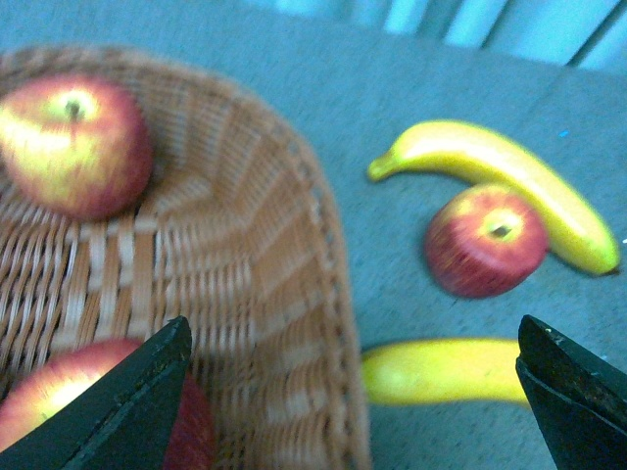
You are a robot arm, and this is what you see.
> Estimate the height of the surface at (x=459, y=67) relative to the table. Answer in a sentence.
Its height is 0.000 meters.
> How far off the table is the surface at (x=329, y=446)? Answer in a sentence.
Its height is 0.068 meters.
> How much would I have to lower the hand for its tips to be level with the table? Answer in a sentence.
The drop is 0.132 meters.
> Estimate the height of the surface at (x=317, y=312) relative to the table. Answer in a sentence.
It's 0.061 meters up.
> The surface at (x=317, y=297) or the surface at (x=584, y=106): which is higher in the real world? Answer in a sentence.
It's the surface at (x=317, y=297).
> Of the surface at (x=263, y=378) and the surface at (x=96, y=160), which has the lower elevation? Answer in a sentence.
The surface at (x=263, y=378) is lower.
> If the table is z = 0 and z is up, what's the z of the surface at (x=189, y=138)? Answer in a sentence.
It's 0.036 meters up.
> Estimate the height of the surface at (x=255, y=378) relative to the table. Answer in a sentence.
Its height is 0.016 meters.
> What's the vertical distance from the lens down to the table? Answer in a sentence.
The camera is at 0.227 meters.
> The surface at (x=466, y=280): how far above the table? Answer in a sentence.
Its height is 0.035 meters.
